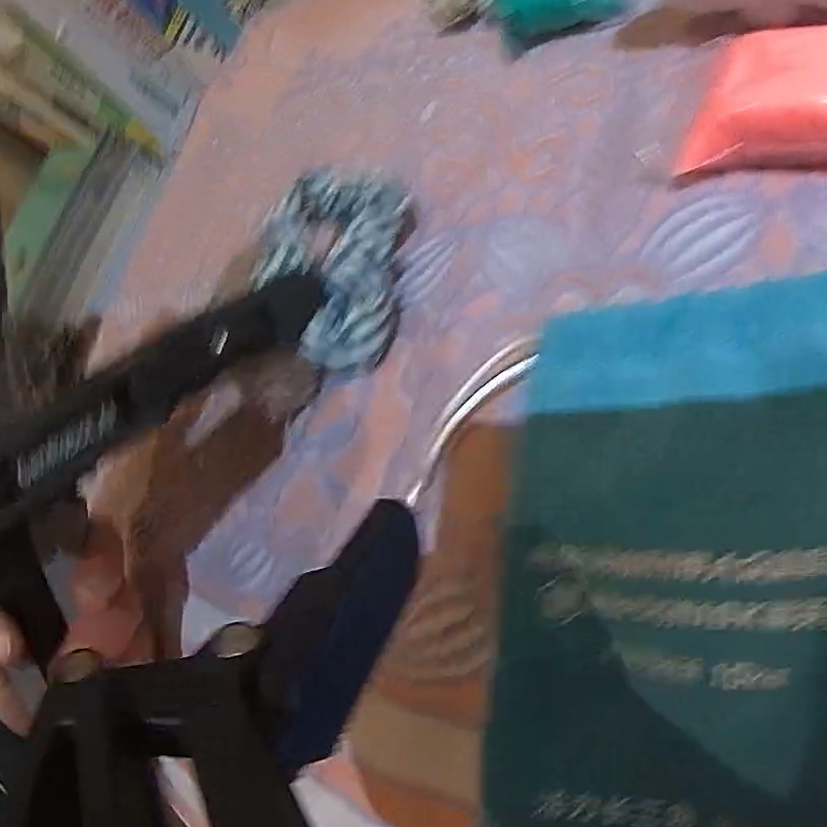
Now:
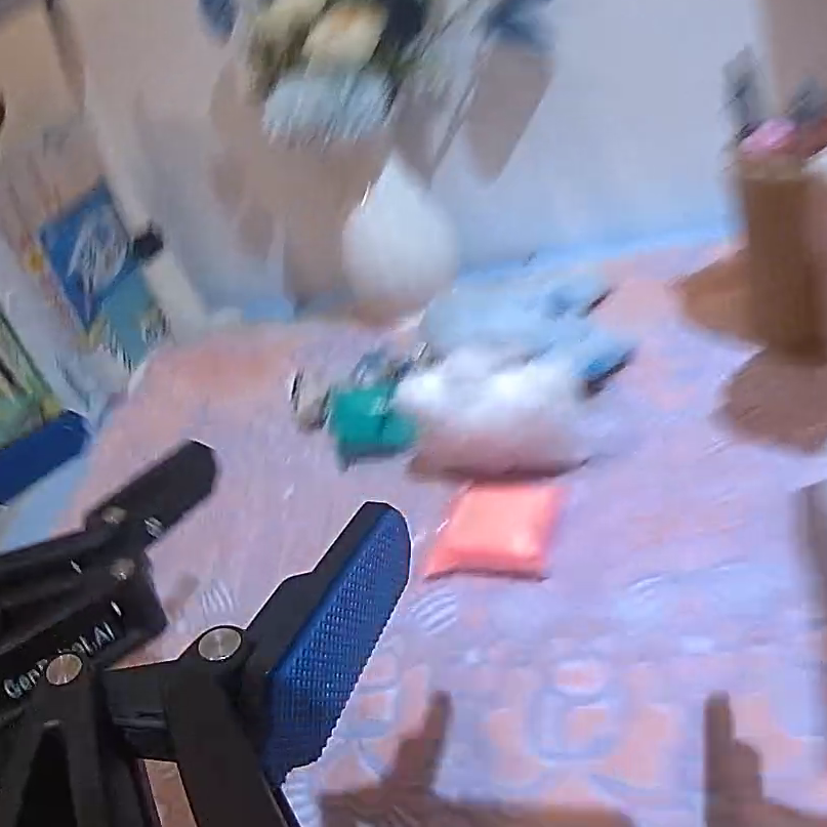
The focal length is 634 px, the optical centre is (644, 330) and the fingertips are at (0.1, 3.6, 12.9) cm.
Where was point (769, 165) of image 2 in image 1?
out of view
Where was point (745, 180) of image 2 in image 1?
out of view
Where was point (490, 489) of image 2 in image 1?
[780, 34]
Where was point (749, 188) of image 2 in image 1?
out of view
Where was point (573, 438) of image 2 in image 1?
out of view
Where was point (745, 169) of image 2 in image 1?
out of view
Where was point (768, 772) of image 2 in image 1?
out of view
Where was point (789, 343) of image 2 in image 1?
out of view
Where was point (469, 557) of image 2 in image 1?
[768, 129]
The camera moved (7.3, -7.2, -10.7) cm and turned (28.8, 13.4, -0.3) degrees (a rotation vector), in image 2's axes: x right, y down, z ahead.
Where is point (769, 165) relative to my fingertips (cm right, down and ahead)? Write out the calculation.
Match in image 1: out of view, so can't triangulate
Estimated depth: about 30.8 cm
Right of the camera: about 6.3 cm
Down from the camera: about -8.3 cm
From the fingertips = (right, down, depth) - fingertips = (6.3, -8.3, 30.8) - (0.1, 3.6, 12.9) = (6.2, -11.9, 17.9) cm
Between the fingers? no
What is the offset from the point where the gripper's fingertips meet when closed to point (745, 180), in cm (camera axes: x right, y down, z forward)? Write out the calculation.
Match in image 1: out of view, so can't triangulate
Estimated depth: about 31.6 cm
Right of the camera: about 5.2 cm
Down from the camera: about -7.7 cm
From the fingertips = (right, down, depth) - fingertips = (5.2, -7.7, 31.6) - (0.1, 3.6, 12.9) = (5.1, -11.3, 18.7) cm
Between the fingers? no
